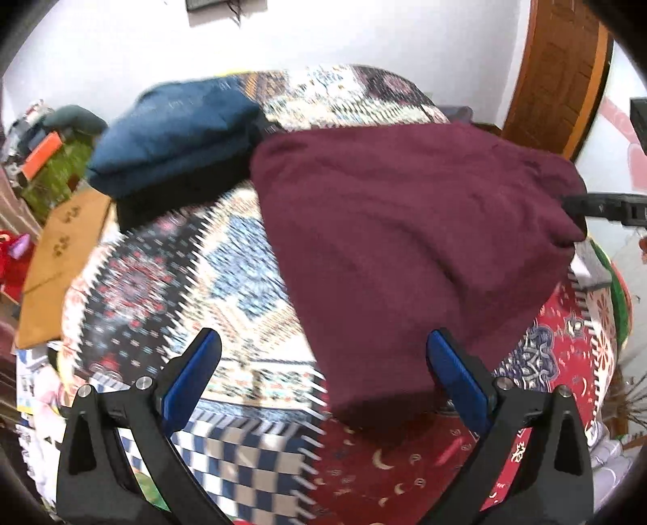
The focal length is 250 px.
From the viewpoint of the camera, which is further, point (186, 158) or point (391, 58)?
point (391, 58)

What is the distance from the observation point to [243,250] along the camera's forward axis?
0.25 m

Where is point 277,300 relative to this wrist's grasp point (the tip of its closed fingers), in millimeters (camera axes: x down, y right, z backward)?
(-1, -39, -74)

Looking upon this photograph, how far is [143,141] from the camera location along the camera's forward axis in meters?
0.21

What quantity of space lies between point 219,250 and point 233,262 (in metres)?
0.03

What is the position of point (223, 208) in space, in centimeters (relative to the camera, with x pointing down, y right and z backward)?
(-6.5, -12.8, -28.9)

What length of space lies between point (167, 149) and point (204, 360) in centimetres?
25.0

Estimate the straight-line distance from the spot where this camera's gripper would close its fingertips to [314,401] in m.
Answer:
0.06

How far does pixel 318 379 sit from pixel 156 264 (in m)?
0.22

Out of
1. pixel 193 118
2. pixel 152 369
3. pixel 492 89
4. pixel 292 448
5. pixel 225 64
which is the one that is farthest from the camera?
pixel 492 89

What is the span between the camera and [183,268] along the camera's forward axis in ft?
0.78

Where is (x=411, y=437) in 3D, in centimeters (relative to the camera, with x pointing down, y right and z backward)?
(9.9, 4.8, -10.6)

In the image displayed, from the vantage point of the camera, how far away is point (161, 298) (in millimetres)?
213

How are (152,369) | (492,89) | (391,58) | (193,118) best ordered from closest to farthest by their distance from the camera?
(152,369)
(193,118)
(391,58)
(492,89)

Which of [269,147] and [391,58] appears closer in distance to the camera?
[269,147]

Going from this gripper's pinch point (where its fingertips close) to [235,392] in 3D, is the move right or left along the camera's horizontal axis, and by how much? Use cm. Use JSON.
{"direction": "left", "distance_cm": 6.3}

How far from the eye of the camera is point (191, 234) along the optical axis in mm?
266

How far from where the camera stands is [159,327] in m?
0.19

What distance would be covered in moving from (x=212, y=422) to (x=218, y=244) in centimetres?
18.2

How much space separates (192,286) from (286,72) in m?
0.64

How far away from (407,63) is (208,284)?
1.67 meters

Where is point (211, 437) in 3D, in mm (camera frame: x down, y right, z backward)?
(118, -76, -122)

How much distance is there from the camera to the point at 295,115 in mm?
377

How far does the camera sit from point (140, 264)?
235 millimetres

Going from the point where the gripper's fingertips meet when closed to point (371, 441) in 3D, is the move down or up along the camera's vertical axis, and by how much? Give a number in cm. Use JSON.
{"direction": "down", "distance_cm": 6.9}

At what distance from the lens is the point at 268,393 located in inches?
5.90
